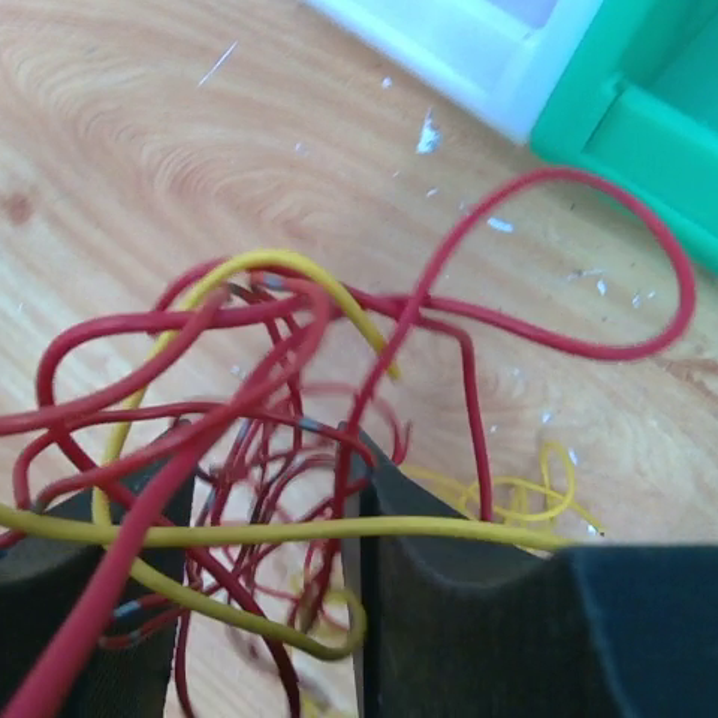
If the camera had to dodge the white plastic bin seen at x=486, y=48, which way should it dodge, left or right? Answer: left
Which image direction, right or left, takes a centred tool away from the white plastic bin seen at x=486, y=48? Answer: left
